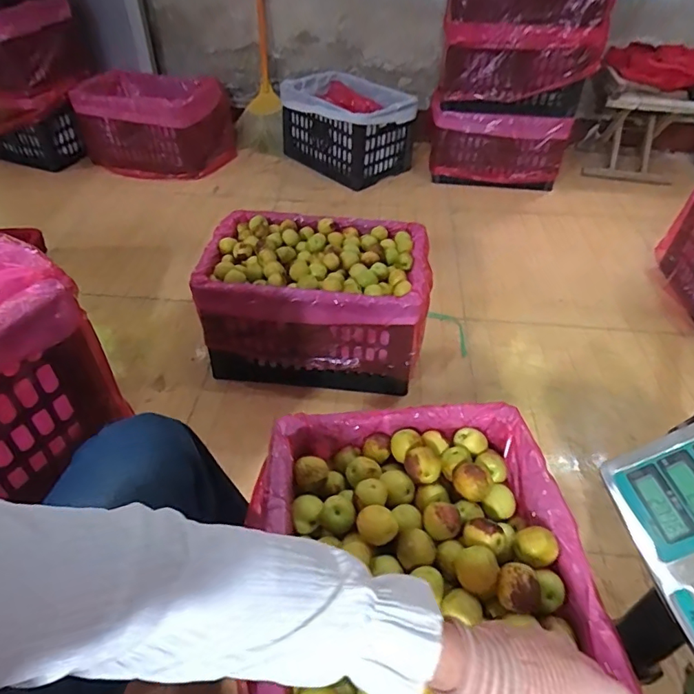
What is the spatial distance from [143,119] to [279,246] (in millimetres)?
1070

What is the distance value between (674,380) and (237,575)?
3.886 ft

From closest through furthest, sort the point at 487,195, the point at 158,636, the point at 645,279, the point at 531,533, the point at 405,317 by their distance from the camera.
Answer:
the point at 158,636
the point at 531,533
the point at 405,317
the point at 645,279
the point at 487,195

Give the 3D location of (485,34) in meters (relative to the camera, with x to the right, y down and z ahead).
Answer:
(0.445, -1.004, 1.628)

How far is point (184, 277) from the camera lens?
53.64 inches

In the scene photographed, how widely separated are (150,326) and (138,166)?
1.047 meters

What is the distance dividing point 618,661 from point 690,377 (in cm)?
94.7

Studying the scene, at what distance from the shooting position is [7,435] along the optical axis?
1.834ft

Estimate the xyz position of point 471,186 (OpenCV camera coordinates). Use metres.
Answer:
(0.472, -0.610, 1.926)

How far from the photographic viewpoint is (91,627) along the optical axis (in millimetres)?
254

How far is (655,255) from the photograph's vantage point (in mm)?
1502

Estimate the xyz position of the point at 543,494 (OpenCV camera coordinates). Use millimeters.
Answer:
(211, 159, 545)

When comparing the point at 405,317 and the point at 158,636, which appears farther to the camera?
the point at 405,317

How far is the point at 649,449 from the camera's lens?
0.559 m

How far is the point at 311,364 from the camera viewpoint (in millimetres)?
1081

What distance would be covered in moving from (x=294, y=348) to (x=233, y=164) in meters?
1.190

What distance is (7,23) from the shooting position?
1579 millimetres

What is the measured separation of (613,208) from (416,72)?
1.021 metres

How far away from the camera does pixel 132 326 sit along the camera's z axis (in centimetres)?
127.4

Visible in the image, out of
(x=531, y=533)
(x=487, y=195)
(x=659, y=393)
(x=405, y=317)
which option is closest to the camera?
(x=531, y=533)

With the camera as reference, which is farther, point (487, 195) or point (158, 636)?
point (487, 195)

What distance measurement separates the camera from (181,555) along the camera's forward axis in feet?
0.963

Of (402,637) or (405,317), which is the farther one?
(405,317)
